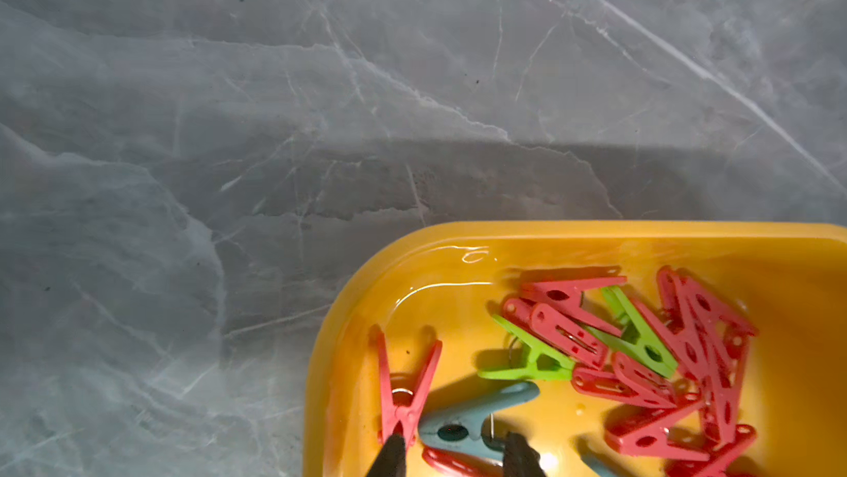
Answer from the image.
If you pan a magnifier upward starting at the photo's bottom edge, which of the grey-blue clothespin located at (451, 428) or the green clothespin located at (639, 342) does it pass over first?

The grey-blue clothespin

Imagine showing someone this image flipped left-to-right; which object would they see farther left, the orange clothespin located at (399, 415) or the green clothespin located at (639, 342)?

The green clothespin

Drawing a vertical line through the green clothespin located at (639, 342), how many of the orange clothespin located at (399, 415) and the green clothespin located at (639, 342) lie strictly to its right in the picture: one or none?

None

